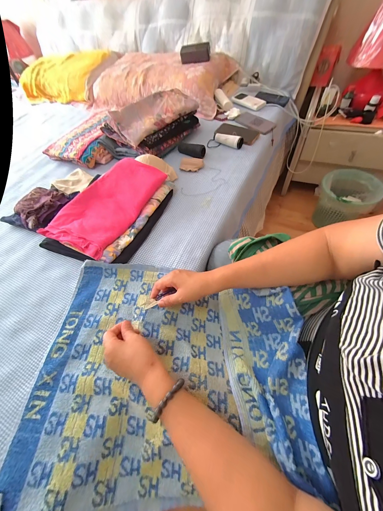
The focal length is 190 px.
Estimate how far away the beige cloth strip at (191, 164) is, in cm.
66.4
